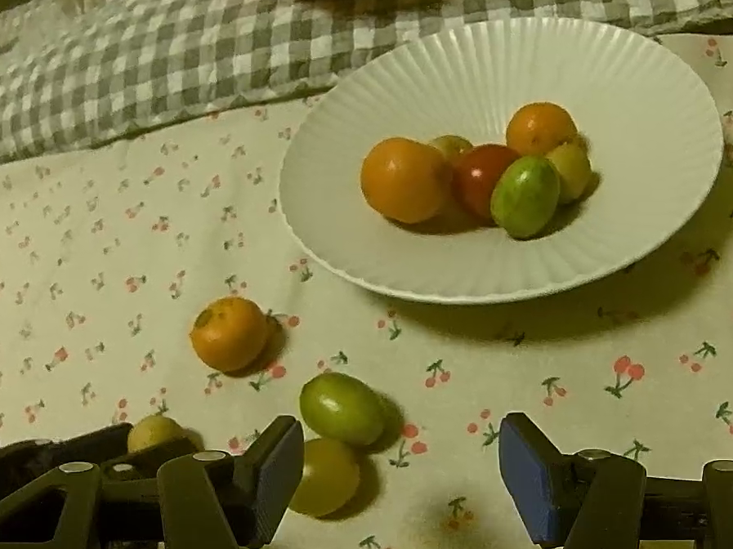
- To put a marker next to the green fruit at (525,194) on the side nearest the orange at (403,176), should it go on the right or left of the green fruit at (525,194) in the photo? Return JSON.
- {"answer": "left"}
- To line the green fruit at (525,194) up vertically with the orange at (403,176) in the picture, must the green fruit at (525,194) slide to the left? Return JSON.
- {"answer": "yes"}
- Suppose the left side of the image were blacked out. Would the yellow-green fruit at (571,161) be hidden? Return JSON.
- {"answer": "no"}
